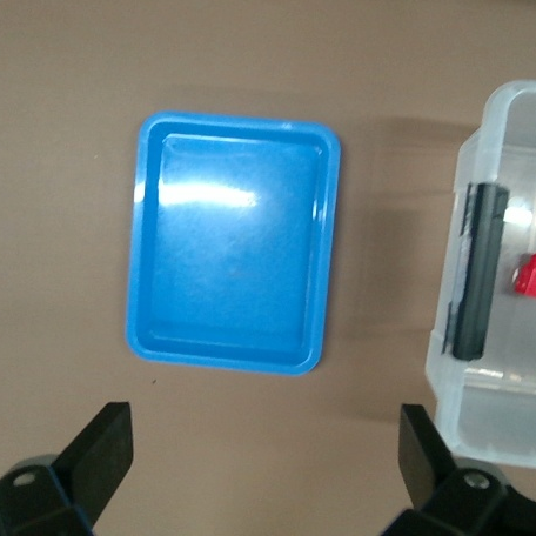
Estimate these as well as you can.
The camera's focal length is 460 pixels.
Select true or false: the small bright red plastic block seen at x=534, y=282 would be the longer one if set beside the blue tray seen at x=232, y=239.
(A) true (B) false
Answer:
(B)
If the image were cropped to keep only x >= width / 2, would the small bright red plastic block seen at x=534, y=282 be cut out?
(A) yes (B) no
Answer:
(B)
